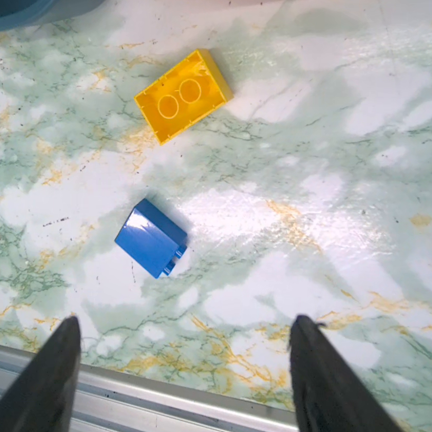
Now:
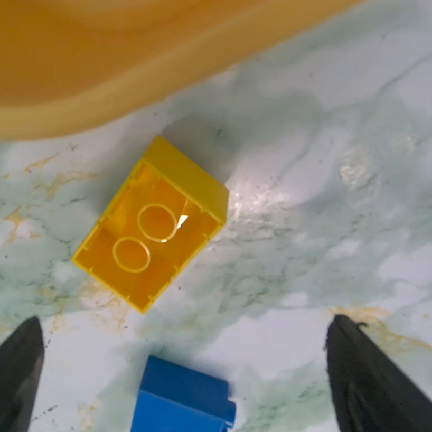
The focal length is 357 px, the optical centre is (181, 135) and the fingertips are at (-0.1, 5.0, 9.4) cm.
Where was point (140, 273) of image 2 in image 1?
[168, 119]
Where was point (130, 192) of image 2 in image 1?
[179, 72]
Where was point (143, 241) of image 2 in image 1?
[178, 100]
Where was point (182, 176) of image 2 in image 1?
[212, 71]
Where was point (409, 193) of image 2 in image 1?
[334, 137]
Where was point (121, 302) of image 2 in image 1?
[141, 153]
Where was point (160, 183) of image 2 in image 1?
[199, 69]
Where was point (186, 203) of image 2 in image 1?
[210, 83]
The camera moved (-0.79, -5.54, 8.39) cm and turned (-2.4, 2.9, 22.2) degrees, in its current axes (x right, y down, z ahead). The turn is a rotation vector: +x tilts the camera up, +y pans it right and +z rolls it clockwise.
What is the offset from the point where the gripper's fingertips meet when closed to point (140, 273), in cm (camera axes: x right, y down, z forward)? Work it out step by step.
Match in image 1: (168, 119)
Lens distortion: small
With the camera's turn undone = (168, 119) rotated by (2.4, -2.9, -22.2) degrees = (142, 114)
Disparity in y = 114 - 273 = -159 px
Pixels from centre = 114 - 135 = -21 px
Depth = (focal length · move down - pixels from centre · move ahead) / disparity = (357 · (-5.54) - (-21) · 8.39) / (-159) = (-1977.78 - (-176.19)) / (-159) = -1801.59 / (-159) = 11.3 cm
Right of the camera ≈ -1.3 cm
Down from the camera ≈ 4.1 cm
From the fingertips = (right, down, depth) - fingertips = (-1.3, 4.1, 11.3) - (-0.1, 5.0, 9.4) = (-1.2, -0.9, 1.9) cm
Is that point where the fingertips would close? no
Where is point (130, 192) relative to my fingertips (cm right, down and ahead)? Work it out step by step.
Match in image 1: (179, 72)
Lens distortion: small
With the camera's turn undone = (179, 72) rotated by (2.4, -2.9, -22.2) degrees = (134, 66)
Disparity in y = 66 - 192 = -126 px
Pixels from centre = 66 - 135 = -69 px
Depth = (focal length · move down - pixels from centre · move ahead) / disparity = (357 · (-5.54) - (-69) · 8.39) / (-126) = (-1977.78 - (-578.91)) / (-126) = -1398.87 / (-126) = 11.1 cm
Right of the camera = (x - centre x) · depth / focal length = (130 - 181) · 11.1 / 357 = -1.6 cm
Down from the camera = (y - centre y) · depth / focal length = (192 - 135) · 11.1 / 357 = 1.8 cm
From the fingertips = (right, down, depth) - fingertips = (-1.6, 1.8, 11.1) - (-0.1, 5.0, 9.4) = (-1.5, -3.2, 1.7) cm
Is that point where the fingertips would close? no
